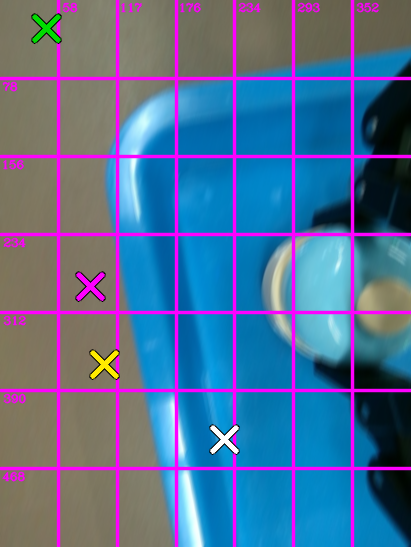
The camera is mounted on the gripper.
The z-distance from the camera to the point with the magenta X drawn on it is 157 mm.
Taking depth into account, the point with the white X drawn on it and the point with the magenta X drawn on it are 98 mm apart.
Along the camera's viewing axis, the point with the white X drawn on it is 160 mm out.
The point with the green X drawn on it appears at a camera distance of 151 mm.
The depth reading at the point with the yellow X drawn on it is 159 mm.
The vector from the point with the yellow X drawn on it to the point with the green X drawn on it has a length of 159 mm.
